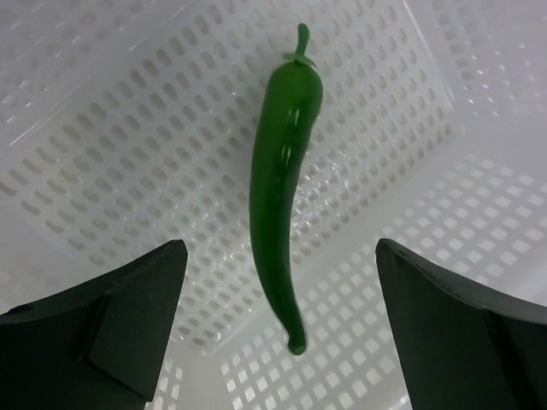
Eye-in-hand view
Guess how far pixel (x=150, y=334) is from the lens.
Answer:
110mm from the camera.
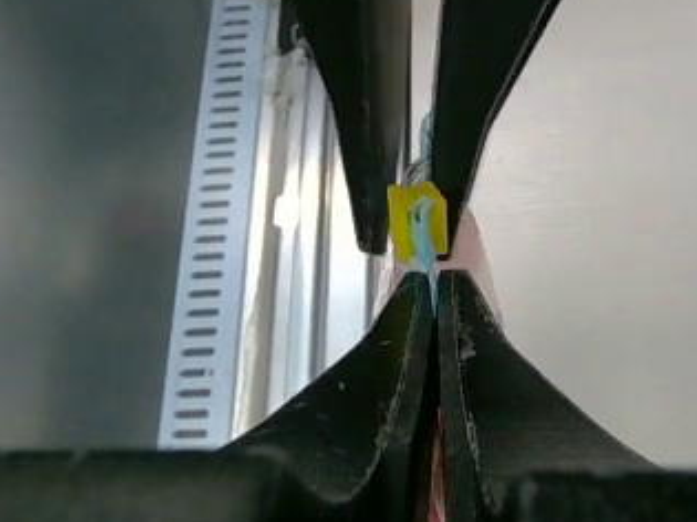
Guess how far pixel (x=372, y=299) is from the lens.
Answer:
478mm from the camera.
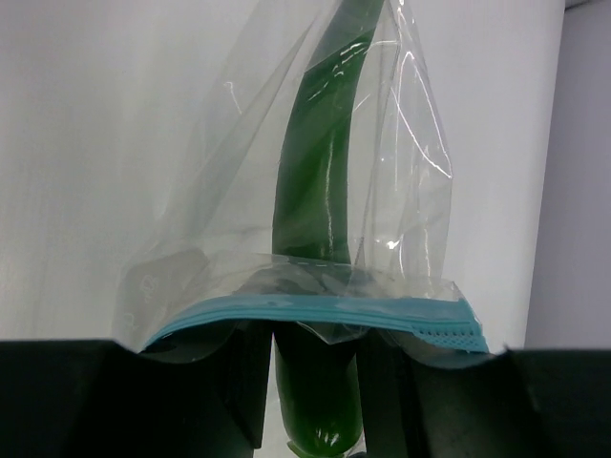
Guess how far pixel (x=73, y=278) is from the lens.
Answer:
203mm from the camera.
